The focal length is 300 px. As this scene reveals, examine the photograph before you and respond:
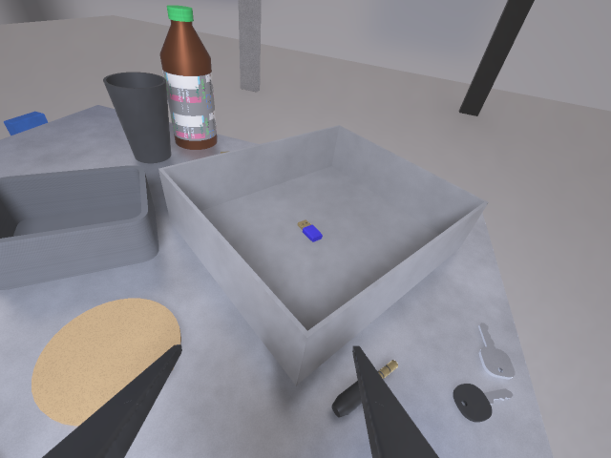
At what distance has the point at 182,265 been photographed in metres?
0.289

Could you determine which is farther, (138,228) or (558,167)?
(558,167)

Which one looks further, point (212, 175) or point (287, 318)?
point (212, 175)

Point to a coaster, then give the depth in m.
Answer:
(100, 356), 0.213 m

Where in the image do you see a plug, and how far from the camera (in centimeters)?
(352, 393), 20.5 centimeters

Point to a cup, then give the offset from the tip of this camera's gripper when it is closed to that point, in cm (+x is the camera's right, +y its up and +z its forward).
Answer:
(142, 114), offset (-18.4, 19.6, 23.6)

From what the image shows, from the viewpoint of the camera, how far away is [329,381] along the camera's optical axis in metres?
0.223

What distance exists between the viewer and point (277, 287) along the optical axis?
0.914ft

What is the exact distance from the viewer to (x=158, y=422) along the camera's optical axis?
19.1 cm

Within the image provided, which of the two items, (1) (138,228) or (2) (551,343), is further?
(2) (551,343)

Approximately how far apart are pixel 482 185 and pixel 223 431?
205.1cm

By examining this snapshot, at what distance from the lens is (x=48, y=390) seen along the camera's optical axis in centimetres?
19.4

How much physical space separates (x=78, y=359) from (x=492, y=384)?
1.013 feet

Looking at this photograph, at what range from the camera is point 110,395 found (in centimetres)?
19.6

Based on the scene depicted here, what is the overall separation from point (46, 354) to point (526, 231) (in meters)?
1.856

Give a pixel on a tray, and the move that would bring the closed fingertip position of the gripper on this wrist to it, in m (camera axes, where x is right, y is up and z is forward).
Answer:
[72,209], offset (-0.233, 0.075, 0.187)

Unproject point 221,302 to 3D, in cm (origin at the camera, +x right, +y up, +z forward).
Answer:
(-7.4, -6.5, 26.3)

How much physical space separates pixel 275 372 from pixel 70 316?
16.9 centimetres

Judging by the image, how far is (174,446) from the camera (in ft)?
0.599

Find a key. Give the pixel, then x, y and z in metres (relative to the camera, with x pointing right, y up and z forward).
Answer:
(477,401), at (0.127, -0.127, 0.221)

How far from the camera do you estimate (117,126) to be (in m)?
0.495

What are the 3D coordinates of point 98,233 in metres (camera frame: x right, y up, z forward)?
(-0.172, -0.004, 0.249)

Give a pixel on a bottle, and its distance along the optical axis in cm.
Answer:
[188,82], 40.2 cm
